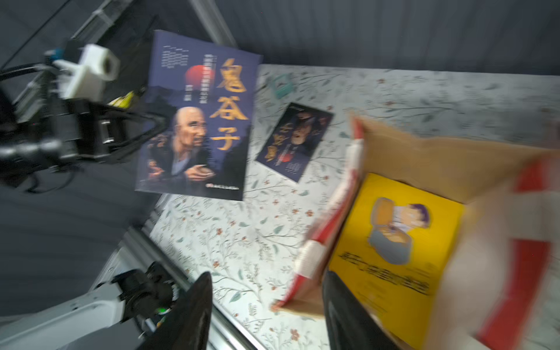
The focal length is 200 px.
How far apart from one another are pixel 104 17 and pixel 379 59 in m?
0.71

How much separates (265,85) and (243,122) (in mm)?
499

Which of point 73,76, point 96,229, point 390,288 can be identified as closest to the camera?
point 73,76

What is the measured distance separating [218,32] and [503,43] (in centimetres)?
75.3

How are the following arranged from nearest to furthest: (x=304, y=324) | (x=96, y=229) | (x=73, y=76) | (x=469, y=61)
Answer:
(x=73, y=76), (x=304, y=324), (x=469, y=61), (x=96, y=229)

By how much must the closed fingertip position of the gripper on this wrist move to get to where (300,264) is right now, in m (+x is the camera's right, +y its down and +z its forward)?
(0.030, 0.043, 0.118)

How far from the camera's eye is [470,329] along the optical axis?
19.9 centimetres

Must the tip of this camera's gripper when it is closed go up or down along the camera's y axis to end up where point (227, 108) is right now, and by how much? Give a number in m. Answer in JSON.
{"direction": "up", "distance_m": 0.134}

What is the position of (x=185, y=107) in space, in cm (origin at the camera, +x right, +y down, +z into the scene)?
(-11.7, -8.3, 26.9)

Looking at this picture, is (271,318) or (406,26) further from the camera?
(406,26)

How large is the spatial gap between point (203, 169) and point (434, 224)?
37.1 cm

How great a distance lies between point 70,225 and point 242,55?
0.68 meters

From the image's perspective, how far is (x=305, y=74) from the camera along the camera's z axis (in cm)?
66.8

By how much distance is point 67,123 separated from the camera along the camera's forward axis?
20.6 centimetres

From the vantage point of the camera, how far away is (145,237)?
650 mm

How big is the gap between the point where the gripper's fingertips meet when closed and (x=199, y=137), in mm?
226

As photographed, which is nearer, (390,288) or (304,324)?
(390,288)

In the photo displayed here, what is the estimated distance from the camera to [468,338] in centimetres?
19.5

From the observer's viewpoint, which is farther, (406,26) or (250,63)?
(406,26)

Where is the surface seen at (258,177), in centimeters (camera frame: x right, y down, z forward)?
(-3.8, 1.5, 57.1)

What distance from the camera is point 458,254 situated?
0.28m

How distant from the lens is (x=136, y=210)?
70.5cm

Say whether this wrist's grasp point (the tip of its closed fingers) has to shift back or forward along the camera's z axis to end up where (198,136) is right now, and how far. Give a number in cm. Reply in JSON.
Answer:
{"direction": "forward", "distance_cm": 17.8}

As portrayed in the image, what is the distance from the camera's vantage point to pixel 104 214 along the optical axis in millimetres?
628

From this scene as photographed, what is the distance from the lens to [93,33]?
46.6 cm

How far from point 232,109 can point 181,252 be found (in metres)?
0.47

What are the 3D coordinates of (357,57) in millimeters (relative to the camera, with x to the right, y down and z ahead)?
(253, -315, 579)
